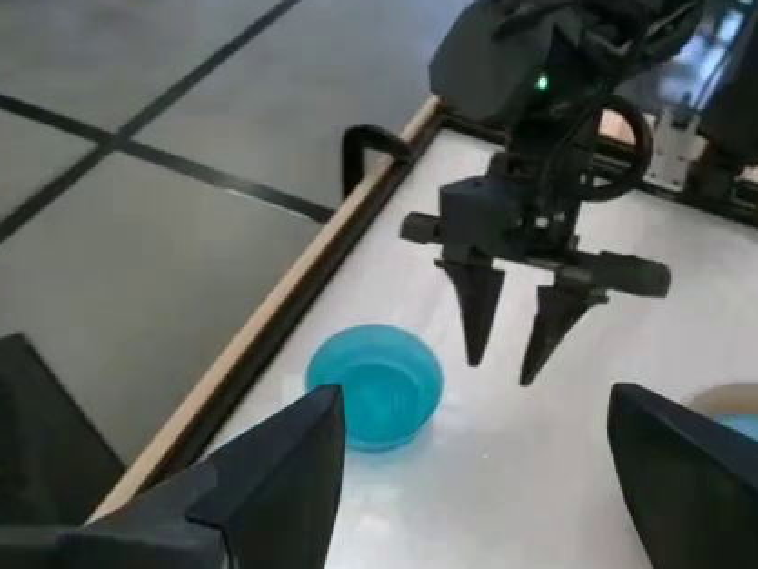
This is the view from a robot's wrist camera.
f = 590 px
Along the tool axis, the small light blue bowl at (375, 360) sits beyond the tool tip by 393 mm.
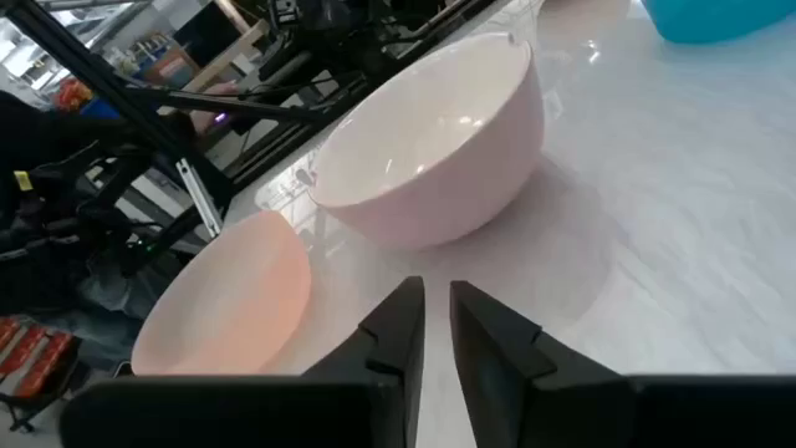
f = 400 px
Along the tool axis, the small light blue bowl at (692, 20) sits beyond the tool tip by 240 mm.
